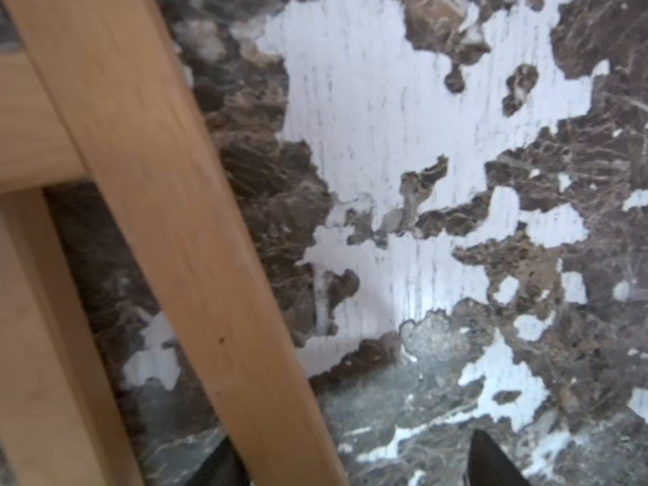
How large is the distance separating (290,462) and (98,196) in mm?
75

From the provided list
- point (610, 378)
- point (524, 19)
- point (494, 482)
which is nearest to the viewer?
point (494, 482)

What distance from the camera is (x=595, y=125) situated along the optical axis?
0.109 metres

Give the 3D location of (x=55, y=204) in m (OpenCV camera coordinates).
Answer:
(-0.064, -0.009, 0.095)

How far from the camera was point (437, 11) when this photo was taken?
0.096m

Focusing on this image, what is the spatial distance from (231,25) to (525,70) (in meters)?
0.081

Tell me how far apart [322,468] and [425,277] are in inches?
2.21

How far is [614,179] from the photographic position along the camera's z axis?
11.4 cm

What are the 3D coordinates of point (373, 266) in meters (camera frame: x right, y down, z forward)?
(0.015, 0.007, 0.110)

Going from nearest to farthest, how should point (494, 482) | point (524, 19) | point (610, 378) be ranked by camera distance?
point (494, 482) → point (524, 19) → point (610, 378)

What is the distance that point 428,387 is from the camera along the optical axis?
122 mm

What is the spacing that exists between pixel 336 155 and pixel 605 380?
0.425 ft

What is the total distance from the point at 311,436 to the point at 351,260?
0.145 ft

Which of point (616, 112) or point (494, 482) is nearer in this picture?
point (494, 482)

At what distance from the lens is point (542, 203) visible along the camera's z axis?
112 millimetres

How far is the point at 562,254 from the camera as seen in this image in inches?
4.63

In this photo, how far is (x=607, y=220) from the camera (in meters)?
0.117

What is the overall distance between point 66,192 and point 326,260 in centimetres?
6.5

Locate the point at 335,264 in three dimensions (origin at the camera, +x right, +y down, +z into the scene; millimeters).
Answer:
(4, 6, 108)

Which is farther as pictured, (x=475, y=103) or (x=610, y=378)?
(x=610, y=378)

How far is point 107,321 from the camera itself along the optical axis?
103 millimetres

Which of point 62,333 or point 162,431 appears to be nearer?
point 62,333

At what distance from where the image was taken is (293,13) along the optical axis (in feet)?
0.301
